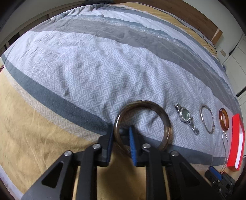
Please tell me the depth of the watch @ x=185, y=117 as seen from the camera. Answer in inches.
Looks like 5.0 inches.
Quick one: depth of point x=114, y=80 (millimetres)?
Roughly 132 millimetres from the viewpoint.
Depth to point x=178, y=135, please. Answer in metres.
It's 0.113 metres away.
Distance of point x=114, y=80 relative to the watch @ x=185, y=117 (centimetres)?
About 12.5 centimetres.
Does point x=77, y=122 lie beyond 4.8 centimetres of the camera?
yes
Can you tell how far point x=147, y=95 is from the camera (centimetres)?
About 13.0 centimetres from the camera.
